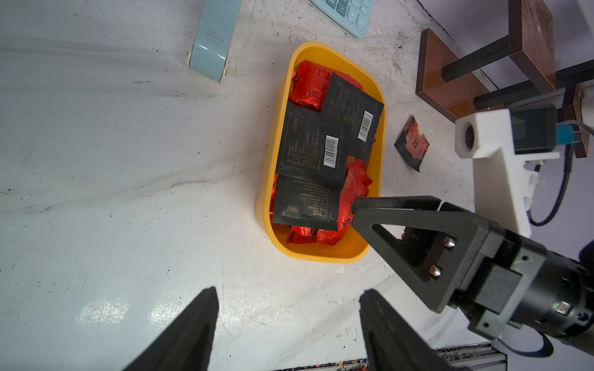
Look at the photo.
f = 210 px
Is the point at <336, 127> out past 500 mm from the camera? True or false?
False.

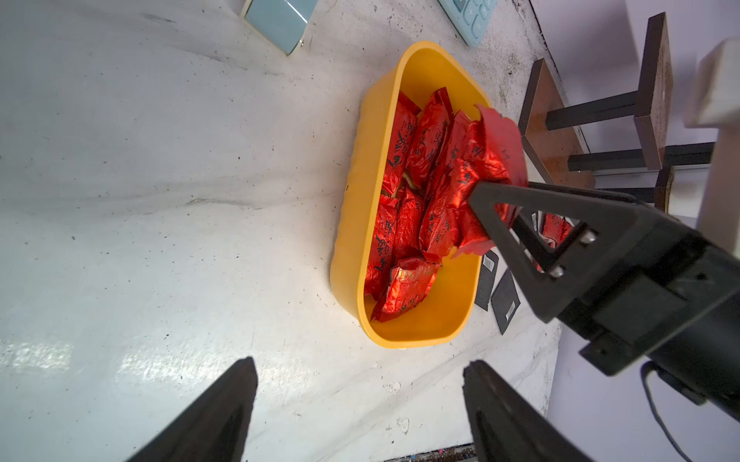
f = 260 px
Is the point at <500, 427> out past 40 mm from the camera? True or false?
True.

